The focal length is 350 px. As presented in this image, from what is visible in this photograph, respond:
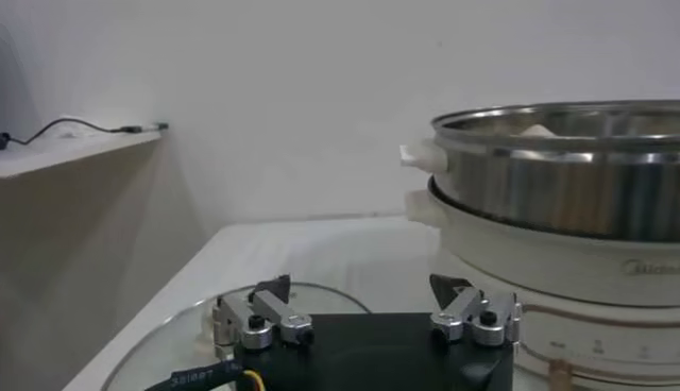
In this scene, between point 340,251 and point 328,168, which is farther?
point 328,168

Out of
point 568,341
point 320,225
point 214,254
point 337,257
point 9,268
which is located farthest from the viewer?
point 9,268

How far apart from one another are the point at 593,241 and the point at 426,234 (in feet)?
1.275

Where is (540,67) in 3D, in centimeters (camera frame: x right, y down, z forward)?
(35.5, -23.6, 62.3)

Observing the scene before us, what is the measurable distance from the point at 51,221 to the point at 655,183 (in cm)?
102.6

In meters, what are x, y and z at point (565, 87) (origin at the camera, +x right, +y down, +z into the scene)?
(0.407, -0.203, 0.632)

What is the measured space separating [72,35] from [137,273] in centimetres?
51.0

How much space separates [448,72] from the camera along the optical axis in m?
0.637

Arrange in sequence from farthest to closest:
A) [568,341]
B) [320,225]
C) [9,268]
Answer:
[9,268] → [320,225] → [568,341]

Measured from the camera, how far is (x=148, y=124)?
700 mm

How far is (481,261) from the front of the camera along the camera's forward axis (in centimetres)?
31.9

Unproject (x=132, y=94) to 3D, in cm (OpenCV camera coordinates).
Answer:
(-41.9, -20.8, 68.6)

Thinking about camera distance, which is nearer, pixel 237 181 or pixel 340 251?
pixel 340 251

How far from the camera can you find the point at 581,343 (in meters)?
0.274

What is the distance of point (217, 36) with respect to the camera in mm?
644

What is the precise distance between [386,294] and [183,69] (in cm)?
56.1

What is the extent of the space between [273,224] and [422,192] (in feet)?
1.321

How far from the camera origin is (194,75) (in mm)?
669

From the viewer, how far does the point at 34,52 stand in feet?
2.208

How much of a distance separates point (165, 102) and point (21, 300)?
639mm

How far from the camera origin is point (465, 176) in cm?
31.2

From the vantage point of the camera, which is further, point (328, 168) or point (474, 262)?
point (328, 168)

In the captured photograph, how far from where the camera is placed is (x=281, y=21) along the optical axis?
63.0 cm
